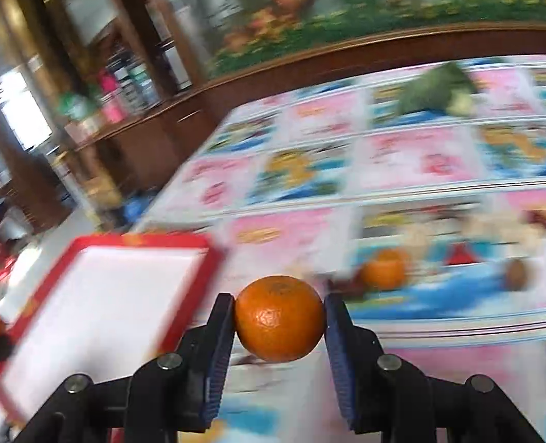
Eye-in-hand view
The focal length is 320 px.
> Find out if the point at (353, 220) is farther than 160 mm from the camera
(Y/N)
Y
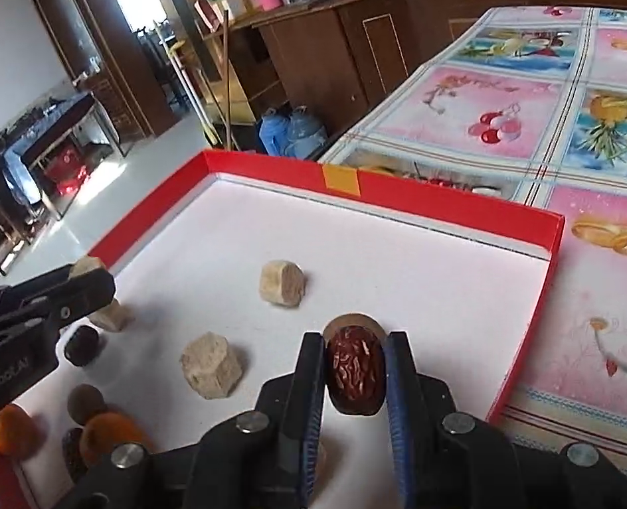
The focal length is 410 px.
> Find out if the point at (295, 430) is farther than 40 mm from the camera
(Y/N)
Y
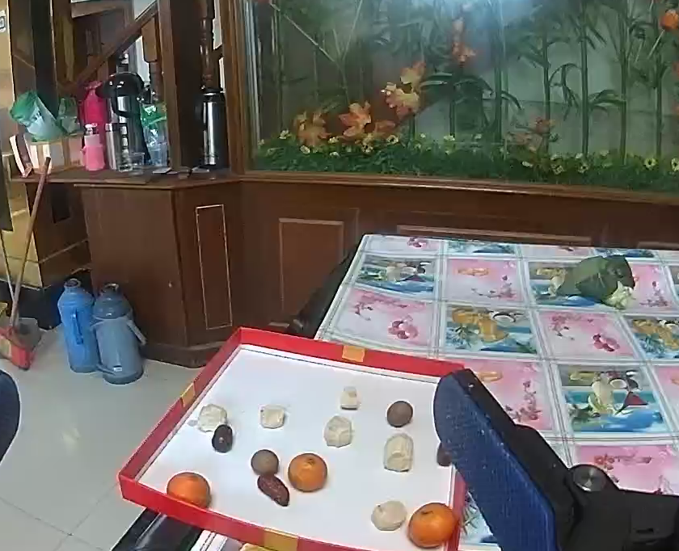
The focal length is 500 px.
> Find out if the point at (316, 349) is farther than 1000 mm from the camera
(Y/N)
N
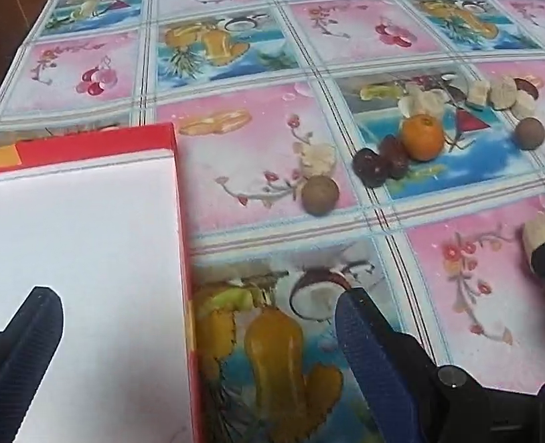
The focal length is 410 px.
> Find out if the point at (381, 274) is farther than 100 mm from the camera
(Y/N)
Y
